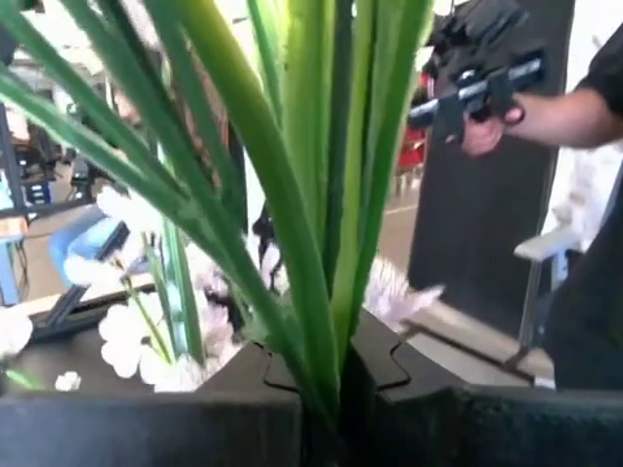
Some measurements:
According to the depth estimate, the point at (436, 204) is 2.36 m from the camera.
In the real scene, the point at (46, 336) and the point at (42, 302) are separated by 0.14 m, point to point.
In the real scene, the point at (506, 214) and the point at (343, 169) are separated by 2.06 m, point to point.
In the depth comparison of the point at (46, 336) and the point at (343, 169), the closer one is the point at (343, 169).
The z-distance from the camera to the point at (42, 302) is 0.77 m.
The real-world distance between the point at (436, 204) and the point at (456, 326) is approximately 0.66 m.
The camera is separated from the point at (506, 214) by 1.95 m.
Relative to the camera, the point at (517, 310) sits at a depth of 1.96 m.
